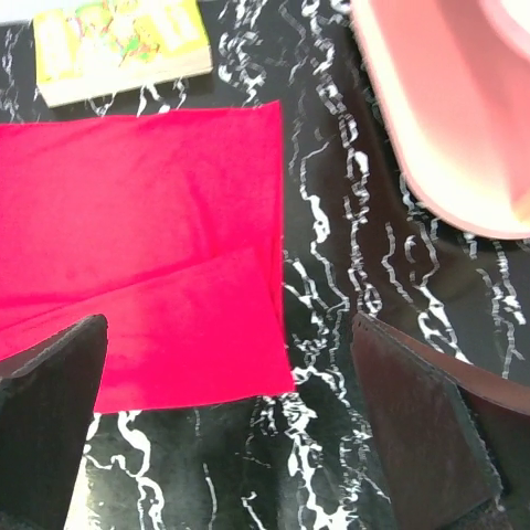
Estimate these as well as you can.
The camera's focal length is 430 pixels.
> What's the along-axis gap between the gripper tips and the red cloth at x=17, y=231?
[A] 18.0 in
[B] 9.0 in
B
> To grab the red cloth at x=17, y=231, do I steer left or right?
[A] left
[B] right
A
